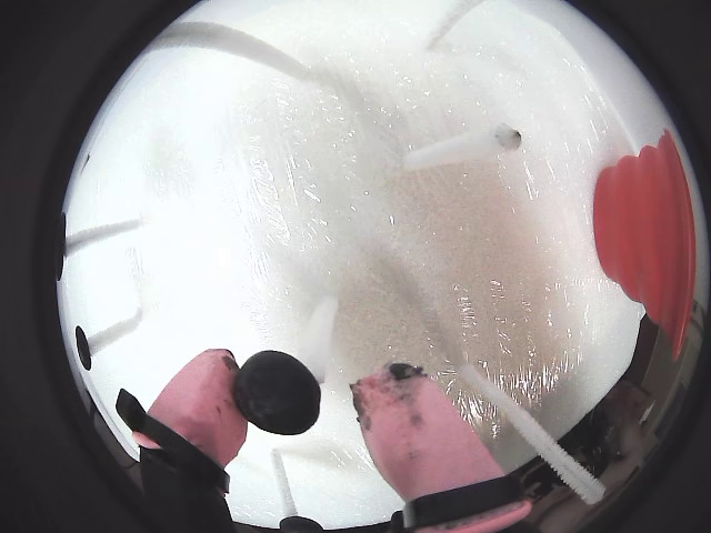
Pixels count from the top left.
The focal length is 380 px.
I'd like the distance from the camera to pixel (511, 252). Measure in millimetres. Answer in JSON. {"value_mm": 163}
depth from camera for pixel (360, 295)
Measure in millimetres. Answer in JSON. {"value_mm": 162}
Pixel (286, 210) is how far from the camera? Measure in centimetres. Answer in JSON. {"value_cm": 16.0}
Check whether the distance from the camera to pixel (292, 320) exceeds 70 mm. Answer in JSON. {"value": true}
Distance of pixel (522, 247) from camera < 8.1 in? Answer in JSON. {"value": true}
